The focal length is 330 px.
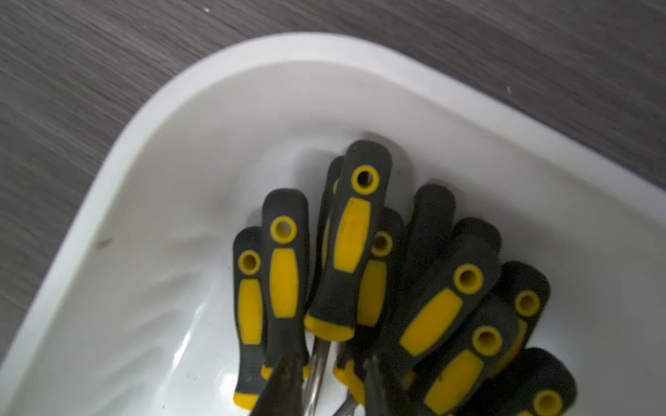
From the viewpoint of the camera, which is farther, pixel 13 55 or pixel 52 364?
pixel 13 55

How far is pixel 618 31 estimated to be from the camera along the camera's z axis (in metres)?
0.12

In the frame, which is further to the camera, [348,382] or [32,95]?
[32,95]

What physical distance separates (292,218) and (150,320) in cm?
6.0

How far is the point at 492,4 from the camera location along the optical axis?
0.12 m

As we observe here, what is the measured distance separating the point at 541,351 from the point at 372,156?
0.246 feet

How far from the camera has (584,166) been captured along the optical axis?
6.8 cm

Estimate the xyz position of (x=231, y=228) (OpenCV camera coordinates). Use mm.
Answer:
(-38, 7, 126)

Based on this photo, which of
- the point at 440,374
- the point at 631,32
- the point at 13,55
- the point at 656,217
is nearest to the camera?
the point at 656,217

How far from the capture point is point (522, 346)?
0.349 feet

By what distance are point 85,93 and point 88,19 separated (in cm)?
3.0

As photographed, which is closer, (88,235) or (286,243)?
(88,235)

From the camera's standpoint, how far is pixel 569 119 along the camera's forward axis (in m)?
0.12

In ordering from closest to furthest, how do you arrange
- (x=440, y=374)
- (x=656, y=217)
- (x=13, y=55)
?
1. (x=656, y=217)
2. (x=440, y=374)
3. (x=13, y=55)

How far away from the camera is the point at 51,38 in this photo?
141 mm

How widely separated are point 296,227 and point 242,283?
0.03 meters

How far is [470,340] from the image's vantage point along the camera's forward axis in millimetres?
98

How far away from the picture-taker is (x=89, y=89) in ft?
0.46

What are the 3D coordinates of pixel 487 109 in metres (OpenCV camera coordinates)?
(0.033, -0.020, 0.068)

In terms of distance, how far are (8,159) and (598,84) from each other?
0.25 metres

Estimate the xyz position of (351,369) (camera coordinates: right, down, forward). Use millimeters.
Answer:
(6, 49, 112)

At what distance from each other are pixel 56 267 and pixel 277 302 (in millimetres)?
57

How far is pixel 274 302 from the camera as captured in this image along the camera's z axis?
0.11 meters
